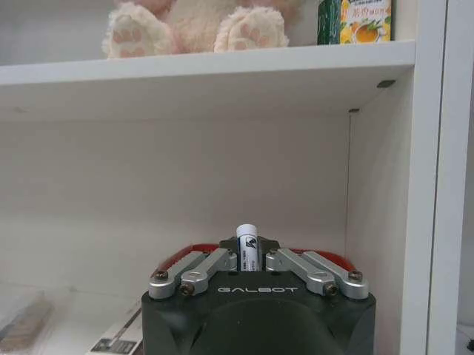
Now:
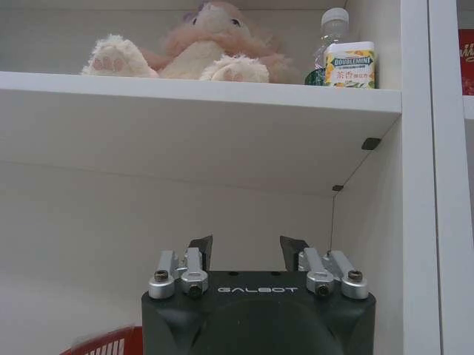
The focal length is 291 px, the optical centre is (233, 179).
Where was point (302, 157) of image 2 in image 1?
[321, 96]
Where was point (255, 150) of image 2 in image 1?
[277, 95]
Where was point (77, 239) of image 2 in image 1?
[126, 182]
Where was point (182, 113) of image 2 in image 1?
[210, 81]
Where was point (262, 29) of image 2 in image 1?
out of view
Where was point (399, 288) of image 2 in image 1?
[404, 213]
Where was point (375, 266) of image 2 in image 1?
[387, 191]
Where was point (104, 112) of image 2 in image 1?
[138, 86]
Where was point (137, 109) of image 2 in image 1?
[168, 83]
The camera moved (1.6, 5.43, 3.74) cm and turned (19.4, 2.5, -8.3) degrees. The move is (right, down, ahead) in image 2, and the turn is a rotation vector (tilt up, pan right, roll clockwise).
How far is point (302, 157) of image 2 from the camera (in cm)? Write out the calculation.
Same point in image 1: (321, 96)
Lens distortion: small
Corrected for the turn = (321, 96) rotated by (-19.4, -2.5, 8.3) degrees = (308, 209)
Disparity in y = 209 - 157 = 52 px
Pixels from centre = 209 - 179 = 30 px
Depth = (focal length * move down - pixels from centre * move ahead) / disparity = (291 * 5.43 - 30 * 3.74) / 52 = (1580.13 - 112.2) / 52 = 1467.93 / 52 = 28.2 cm
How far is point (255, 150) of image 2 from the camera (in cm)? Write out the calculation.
Same point in image 1: (277, 95)
Lens distortion: small
Corrected for the turn = (277, 95) rotated by (-19.4, -2.5, 8.3) degrees = (267, 202)
Disparity in y = 202 - 150 = 52 px
Pixels from centre = 202 - 179 = 23 px
Depth = (focal length * move down - pixels from centre * move ahead) / disparity = (291 * 5.43 - 23 * 3.74) / 52 = (1580.13 - 86.02) / 52 = 1494.11 / 52 = 28.7 cm
